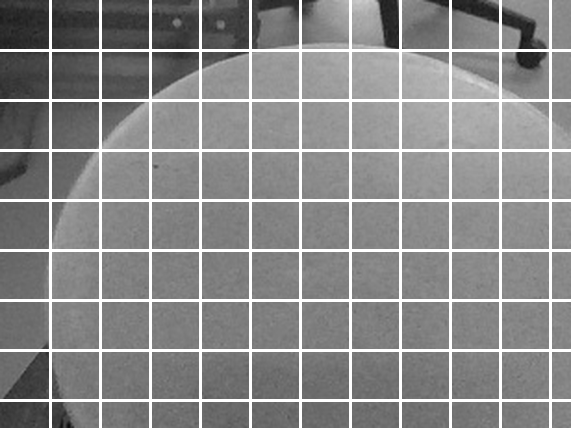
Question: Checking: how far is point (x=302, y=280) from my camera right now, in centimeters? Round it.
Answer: 6 centimeters

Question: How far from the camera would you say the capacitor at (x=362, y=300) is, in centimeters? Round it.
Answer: 6 centimeters

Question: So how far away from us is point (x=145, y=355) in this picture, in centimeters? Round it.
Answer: 6 centimeters

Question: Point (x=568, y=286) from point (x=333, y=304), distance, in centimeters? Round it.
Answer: 2 centimeters

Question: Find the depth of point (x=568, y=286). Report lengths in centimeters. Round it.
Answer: 6 centimeters

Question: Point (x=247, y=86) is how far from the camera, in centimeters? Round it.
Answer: 6 centimeters

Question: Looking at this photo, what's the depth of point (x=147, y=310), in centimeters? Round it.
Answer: 6 centimeters

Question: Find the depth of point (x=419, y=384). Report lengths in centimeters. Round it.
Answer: 6 centimeters

